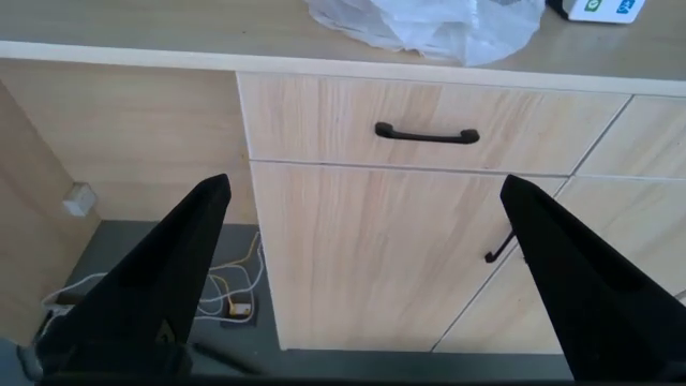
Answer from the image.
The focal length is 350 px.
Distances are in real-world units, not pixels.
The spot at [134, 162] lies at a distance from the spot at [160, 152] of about 10 centimeters.
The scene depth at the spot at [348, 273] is 71 centimeters.
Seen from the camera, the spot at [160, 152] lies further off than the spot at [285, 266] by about 39 centimeters.
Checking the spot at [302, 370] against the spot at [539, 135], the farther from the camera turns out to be the spot at [302, 370].
